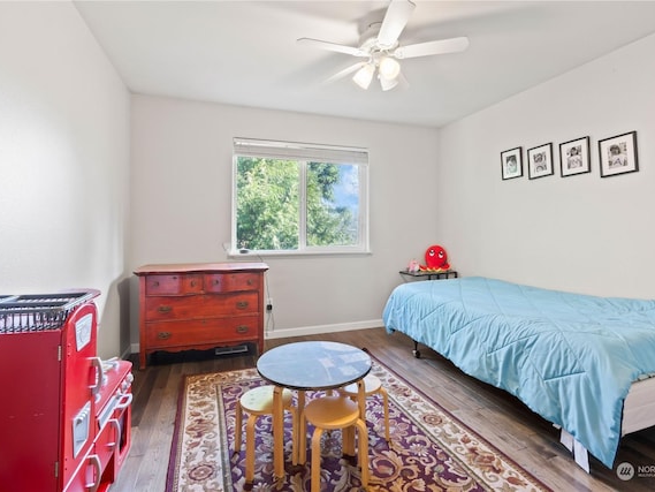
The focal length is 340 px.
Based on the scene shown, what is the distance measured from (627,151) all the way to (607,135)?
0.21 meters

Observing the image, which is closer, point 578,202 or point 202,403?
point 202,403

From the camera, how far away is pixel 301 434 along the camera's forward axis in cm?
164

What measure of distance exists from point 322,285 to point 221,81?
216 centimetres

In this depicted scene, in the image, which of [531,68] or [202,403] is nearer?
[202,403]

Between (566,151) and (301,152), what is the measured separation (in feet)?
7.91

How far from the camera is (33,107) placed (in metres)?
1.52

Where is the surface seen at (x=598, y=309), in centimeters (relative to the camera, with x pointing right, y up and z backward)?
(173, -40, -215)

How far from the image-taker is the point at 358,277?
152 inches

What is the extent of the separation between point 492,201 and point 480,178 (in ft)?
0.98

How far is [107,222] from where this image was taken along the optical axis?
2.55 metres

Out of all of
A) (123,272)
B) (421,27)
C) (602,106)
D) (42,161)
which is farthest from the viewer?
(123,272)

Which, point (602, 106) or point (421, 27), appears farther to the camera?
point (602, 106)

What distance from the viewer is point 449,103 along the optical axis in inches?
132

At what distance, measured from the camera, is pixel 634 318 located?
6.12 ft

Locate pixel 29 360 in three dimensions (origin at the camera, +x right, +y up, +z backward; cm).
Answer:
(-86, -33, -100)

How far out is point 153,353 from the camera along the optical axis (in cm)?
300

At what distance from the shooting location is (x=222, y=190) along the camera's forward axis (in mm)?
3401

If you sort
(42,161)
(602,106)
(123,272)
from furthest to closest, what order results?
(123,272), (602,106), (42,161)

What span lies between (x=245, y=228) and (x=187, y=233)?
0.56m

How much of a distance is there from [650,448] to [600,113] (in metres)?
2.19

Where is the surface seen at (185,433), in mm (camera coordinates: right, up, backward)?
(-775, -1028, -1886)

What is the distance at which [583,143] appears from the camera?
8.55 feet
